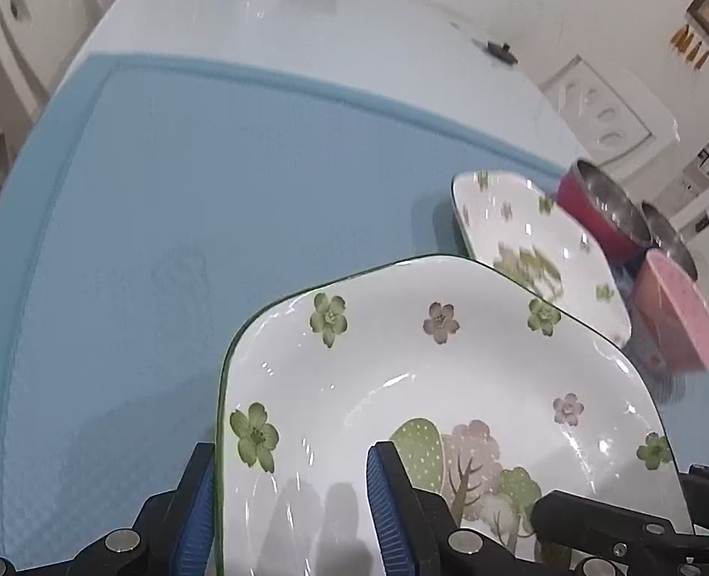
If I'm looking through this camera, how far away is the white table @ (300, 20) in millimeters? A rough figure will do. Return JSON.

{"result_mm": 548}

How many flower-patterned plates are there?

There are two flower-patterned plates.

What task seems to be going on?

Picking up or placing a plate

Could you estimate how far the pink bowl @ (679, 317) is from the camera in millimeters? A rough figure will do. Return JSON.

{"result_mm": 317}

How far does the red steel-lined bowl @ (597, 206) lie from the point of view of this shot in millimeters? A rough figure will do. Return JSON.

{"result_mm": 394}

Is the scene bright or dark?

Bright

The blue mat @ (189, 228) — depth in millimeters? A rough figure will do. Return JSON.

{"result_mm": 251}

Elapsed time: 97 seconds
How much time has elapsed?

97 seconds

